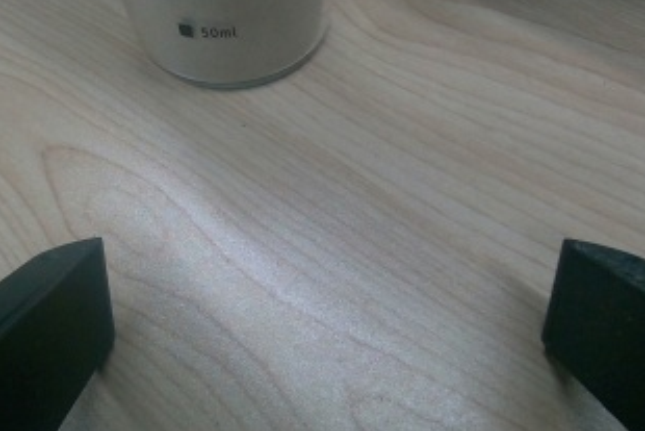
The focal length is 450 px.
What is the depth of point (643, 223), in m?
0.11
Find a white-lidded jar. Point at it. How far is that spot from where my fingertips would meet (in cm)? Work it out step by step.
Where the fingertips would meet: at (321, 251), depth ≈ 11.2 cm
White-lidded jar: at (229, 30), depth ≈ 11.1 cm
Forward = object depth − fingertip depth = 11.1 − 11.2 = -0.1 cm
Right of the fingertips ≈ -2.3 cm
Down from the fingertips ≈ -5.4 cm
Straight-line distance = √(forward² + right² + down²) = √((-0.1)² + (-2.3)² + (-5.4)²) = 5.9 cm
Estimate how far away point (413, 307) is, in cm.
9.7
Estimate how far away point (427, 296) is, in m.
0.10
